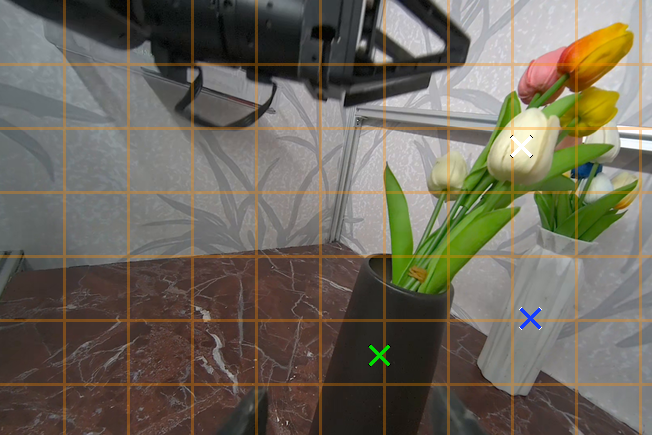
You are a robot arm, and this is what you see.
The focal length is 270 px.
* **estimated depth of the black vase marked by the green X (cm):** 19.2
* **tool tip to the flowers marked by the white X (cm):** 16.9
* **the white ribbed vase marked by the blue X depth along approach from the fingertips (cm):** 24.0
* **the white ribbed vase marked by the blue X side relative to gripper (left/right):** right
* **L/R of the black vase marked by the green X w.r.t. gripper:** right
